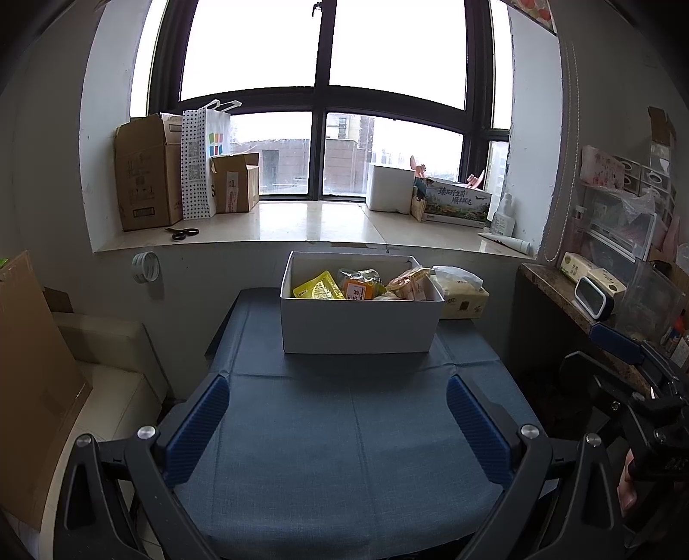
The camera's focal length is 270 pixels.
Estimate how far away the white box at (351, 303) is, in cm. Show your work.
Real span ≈ 27.9 cm
Edges: (281, 302), (443, 305)
Span in the image = √((443 − 281)² + (305 − 302)²) = 162 px
Depth = focal length × real span / span in the image = 270 × 27.9 / 162 = 46.5 cm
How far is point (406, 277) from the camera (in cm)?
49.8
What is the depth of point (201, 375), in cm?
83.6
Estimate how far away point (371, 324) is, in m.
0.455
